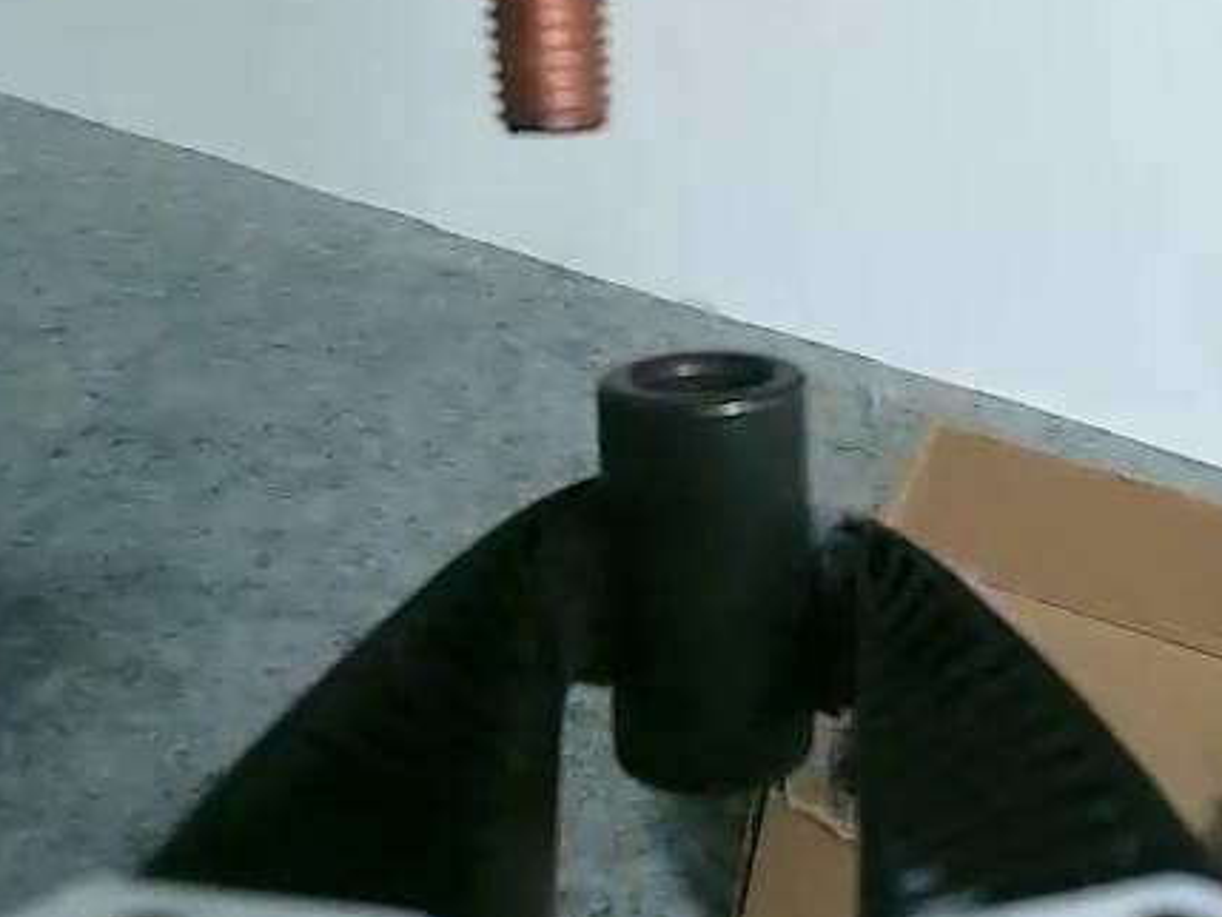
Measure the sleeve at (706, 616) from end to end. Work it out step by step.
Real span ≈ 4.1 cm
Endpoints: (706, 351), (706, 790)
Apparent span = 790 - 351 = 439 px
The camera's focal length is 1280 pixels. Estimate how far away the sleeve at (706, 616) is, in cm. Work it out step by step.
Depth = focal length × real span / apparent span = 1280 × 4.1 / 439 = 12.0 cm
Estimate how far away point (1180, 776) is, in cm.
33.7
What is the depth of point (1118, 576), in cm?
39.0
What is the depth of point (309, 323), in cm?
45.9
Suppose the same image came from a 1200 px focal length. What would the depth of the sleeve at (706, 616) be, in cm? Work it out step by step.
Depth = focal length × real span / apparent span = 1200 × 4.1 / 439 = 11.2 cm
